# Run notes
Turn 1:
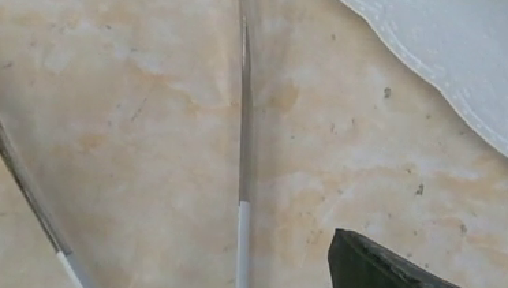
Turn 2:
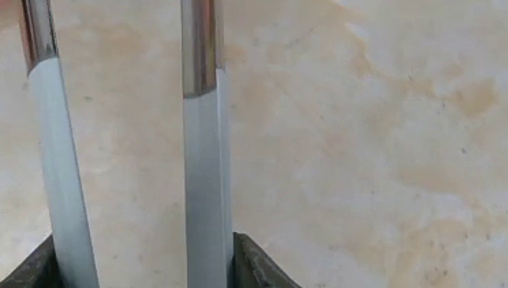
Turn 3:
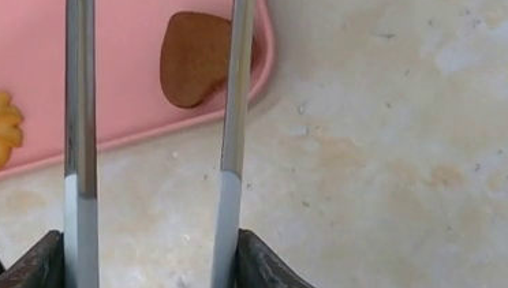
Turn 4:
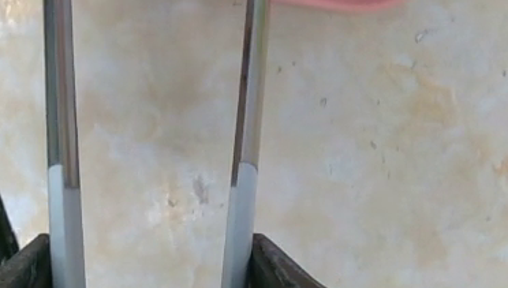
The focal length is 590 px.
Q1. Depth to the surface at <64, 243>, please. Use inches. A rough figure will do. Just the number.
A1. 5

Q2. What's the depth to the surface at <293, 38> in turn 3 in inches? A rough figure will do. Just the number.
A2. 12

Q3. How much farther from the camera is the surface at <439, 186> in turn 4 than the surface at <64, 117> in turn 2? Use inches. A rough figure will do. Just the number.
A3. 6

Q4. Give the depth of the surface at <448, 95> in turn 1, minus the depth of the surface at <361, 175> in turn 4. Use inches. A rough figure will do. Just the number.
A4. 3

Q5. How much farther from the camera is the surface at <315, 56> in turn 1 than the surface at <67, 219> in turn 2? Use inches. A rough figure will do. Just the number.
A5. 9

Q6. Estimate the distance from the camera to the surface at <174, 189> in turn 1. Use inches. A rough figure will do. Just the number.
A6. 13

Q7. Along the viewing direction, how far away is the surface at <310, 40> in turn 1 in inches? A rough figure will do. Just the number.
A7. 14

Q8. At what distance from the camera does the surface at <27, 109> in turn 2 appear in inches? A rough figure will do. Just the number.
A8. 10

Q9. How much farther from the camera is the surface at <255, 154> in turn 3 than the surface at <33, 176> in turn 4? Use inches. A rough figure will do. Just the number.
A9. 3

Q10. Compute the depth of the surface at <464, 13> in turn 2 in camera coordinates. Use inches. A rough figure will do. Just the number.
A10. 11

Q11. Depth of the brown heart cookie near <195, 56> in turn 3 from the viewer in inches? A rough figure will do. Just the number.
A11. 12

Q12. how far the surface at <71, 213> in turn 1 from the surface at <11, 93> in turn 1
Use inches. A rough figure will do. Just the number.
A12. 3

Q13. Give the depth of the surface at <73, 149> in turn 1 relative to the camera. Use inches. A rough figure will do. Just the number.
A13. 13

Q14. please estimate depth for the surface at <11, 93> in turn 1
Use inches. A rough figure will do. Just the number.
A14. 13

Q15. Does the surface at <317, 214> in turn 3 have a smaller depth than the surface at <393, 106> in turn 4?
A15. no

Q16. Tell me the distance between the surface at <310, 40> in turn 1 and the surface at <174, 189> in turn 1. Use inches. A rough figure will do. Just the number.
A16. 5

